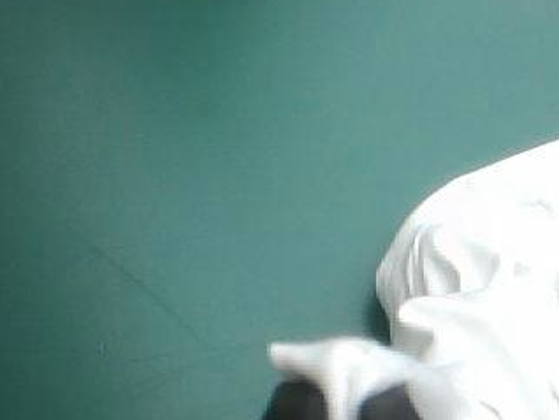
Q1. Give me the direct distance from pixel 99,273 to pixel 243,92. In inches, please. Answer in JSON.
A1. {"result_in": 5.4}

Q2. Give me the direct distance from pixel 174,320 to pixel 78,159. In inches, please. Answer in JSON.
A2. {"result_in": 4.3}

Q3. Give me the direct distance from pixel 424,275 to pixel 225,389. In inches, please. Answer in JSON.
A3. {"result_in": 4.4}

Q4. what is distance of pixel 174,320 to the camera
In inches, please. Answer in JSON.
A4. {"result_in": 17.3}

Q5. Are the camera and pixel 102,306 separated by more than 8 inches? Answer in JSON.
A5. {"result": true}

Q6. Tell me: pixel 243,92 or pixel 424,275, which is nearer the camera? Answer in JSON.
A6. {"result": "pixel 424,275"}

